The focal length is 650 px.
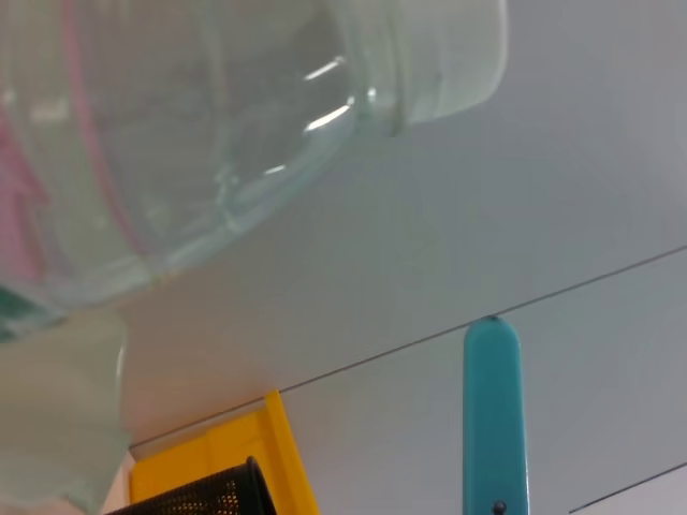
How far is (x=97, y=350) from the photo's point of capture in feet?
1.052

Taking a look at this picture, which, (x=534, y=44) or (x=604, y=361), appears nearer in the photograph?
(x=534, y=44)

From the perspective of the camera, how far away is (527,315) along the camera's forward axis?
1.880ft

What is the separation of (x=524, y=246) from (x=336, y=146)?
19.2 centimetres

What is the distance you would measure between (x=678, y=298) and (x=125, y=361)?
503 mm

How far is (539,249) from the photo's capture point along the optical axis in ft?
1.729

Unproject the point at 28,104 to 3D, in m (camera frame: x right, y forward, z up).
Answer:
(-0.146, 0.313, 0.074)

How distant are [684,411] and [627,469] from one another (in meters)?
0.104

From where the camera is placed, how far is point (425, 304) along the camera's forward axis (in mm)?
525

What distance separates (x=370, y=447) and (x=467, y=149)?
12.25 inches

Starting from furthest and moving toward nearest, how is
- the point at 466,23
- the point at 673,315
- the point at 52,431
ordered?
the point at 673,315 → the point at 52,431 → the point at 466,23

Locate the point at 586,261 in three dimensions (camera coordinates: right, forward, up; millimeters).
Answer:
(210, 553, -1)

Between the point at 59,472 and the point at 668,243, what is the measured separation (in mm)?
520

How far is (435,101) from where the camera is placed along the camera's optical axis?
4.24 inches

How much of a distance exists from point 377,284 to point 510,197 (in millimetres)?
118

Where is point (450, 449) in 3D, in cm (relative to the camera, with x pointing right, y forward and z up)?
(11.5, 66.1, -19.1)

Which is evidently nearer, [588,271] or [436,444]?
[588,271]

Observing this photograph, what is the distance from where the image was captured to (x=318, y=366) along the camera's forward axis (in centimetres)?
53.1

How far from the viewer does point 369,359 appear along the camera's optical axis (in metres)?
0.546

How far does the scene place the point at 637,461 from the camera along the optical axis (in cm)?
80.5

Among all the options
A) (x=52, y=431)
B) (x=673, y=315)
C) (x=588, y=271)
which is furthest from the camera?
(x=673, y=315)

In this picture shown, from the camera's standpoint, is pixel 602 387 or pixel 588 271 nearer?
pixel 588 271

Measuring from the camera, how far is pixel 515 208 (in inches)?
19.40
